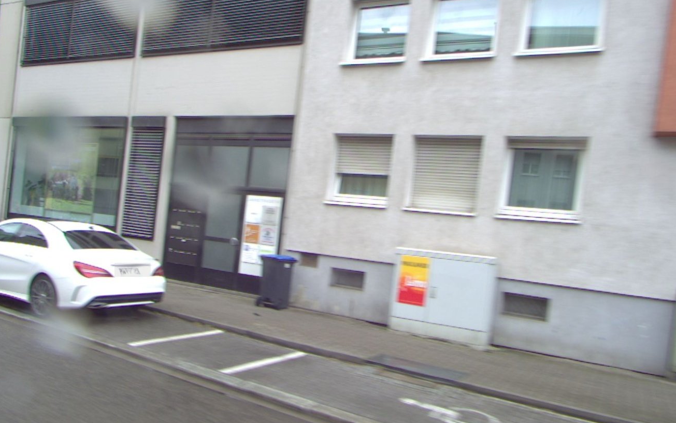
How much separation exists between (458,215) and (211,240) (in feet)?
19.2

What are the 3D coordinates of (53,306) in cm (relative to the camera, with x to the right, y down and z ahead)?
(-410, 130, 711)

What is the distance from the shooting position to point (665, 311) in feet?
26.5

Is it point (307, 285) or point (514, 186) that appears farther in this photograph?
point (307, 285)

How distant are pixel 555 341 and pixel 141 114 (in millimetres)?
10965

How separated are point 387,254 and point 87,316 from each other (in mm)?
5445

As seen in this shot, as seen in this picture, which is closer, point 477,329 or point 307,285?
point 477,329

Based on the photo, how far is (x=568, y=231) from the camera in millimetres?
8755

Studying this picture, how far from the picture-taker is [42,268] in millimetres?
7317

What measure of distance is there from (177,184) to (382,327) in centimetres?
629

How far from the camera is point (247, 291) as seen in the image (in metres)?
11.5

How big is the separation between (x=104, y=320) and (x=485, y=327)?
20.2 feet

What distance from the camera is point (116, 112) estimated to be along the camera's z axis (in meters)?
13.7

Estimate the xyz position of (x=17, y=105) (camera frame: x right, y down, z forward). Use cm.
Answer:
(-984, -313, 1562)

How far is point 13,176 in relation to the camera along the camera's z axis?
15.5m

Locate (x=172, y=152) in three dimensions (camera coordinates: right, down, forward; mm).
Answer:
(-4170, -1407, 12831)

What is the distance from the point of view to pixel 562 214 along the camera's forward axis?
9064 millimetres

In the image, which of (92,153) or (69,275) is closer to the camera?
(69,275)

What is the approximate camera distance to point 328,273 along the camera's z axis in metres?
10.5

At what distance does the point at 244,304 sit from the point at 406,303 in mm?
3499

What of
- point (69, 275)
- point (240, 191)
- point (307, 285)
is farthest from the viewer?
point (240, 191)

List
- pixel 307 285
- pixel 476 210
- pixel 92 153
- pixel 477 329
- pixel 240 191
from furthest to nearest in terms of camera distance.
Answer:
pixel 92 153
pixel 240 191
pixel 307 285
pixel 476 210
pixel 477 329

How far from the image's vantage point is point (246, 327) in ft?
26.0
